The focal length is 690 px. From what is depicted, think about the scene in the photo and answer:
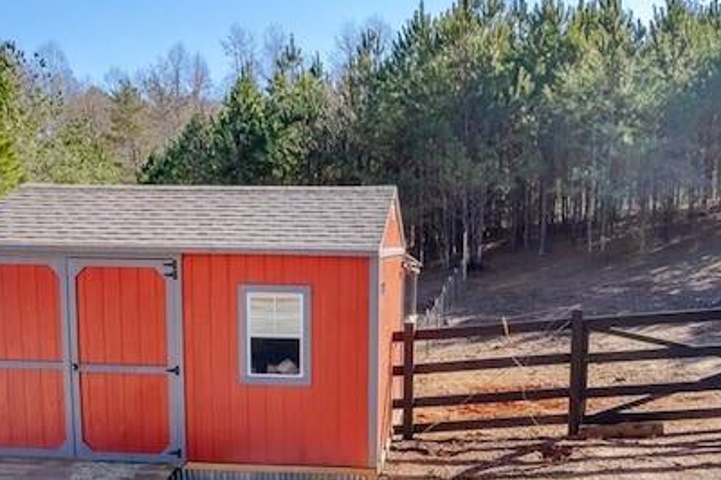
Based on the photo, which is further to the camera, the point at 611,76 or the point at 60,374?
the point at 611,76

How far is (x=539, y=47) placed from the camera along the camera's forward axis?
25.5 metres

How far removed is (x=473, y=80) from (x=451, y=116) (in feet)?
4.80

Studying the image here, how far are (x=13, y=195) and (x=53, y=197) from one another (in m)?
0.48

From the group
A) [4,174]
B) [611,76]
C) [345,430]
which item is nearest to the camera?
[345,430]

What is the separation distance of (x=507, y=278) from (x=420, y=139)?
591cm

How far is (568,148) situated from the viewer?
25084 millimetres

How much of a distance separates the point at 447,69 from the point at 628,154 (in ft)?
22.7

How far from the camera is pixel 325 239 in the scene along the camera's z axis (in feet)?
22.6

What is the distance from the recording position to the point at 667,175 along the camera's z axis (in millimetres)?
23350

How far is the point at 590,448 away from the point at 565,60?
20797mm

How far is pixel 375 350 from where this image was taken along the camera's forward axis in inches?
267

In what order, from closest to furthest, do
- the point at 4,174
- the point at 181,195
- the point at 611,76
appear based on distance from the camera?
the point at 181,195 → the point at 4,174 → the point at 611,76

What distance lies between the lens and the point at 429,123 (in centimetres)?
2454

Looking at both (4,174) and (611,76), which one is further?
(611,76)

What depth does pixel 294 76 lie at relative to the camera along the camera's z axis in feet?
107

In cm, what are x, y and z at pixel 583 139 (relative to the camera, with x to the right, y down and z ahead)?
(788, -353, 2400)

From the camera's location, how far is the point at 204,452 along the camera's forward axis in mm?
7129

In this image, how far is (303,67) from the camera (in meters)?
33.1

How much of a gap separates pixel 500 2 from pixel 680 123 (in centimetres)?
834

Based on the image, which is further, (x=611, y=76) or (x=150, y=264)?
(x=611, y=76)

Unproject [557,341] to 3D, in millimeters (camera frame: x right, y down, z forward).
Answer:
(4404, 2268, 14952)

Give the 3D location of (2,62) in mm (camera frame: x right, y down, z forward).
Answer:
(-12289, -6089, 25036)
